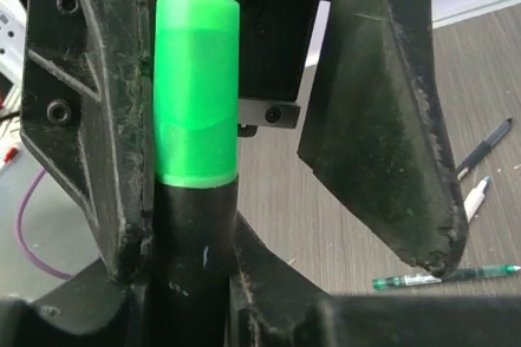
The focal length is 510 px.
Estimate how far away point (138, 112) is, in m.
0.092
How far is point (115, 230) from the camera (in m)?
0.088
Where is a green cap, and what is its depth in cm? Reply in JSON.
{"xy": [197, 17], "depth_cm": 8.9}
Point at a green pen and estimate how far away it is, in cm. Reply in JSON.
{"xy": [500, 270], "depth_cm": 42.6}
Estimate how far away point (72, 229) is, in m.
0.743
